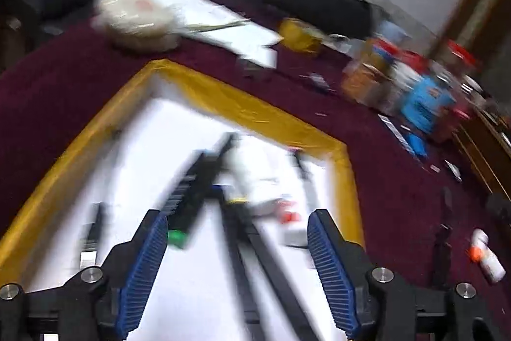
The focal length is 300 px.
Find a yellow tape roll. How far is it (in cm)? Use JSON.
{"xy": [300, 34], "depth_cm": 63.4}
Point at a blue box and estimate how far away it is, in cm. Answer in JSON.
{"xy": [422, 95], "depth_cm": 55.6}
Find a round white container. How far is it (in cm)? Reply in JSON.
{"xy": [135, 17], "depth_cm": 34.9}
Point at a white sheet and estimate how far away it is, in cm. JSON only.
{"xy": [179, 330], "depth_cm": 15.8}
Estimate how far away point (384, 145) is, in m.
0.49
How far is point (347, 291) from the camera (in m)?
0.07
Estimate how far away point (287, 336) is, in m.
0.18
